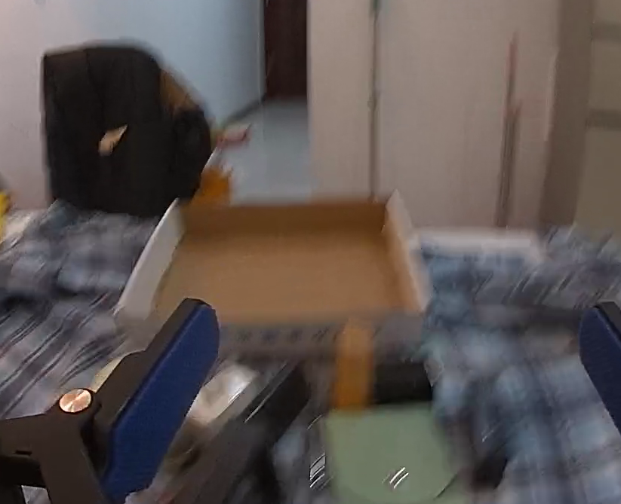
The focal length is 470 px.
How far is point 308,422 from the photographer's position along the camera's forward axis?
11.81 inches

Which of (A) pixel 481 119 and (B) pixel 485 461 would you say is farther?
(A) pixel 481 119

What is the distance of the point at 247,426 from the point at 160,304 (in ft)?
0.75

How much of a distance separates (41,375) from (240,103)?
4015 mm

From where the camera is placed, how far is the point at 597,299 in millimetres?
321

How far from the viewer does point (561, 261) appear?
0.41 meters

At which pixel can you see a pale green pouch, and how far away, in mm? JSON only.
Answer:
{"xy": [398, 478], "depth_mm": 246}

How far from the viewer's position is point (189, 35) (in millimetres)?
3016

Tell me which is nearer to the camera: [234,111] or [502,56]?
[502,56]

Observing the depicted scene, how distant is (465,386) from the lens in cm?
31.5

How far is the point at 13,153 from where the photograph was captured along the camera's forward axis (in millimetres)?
1731

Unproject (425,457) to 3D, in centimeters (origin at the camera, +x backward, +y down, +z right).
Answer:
(-25.7, 12.8, 6.3)

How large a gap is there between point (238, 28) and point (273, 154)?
1.46 m

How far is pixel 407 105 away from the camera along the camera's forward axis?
65.31 inches

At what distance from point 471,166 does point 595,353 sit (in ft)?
5.72

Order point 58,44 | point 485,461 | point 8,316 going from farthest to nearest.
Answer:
point 58,44
point 8,316
point 485,461

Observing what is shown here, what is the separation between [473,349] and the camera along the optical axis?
349 mm

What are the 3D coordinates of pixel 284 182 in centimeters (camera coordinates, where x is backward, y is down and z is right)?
(-268.3, -39.9, -15.2)
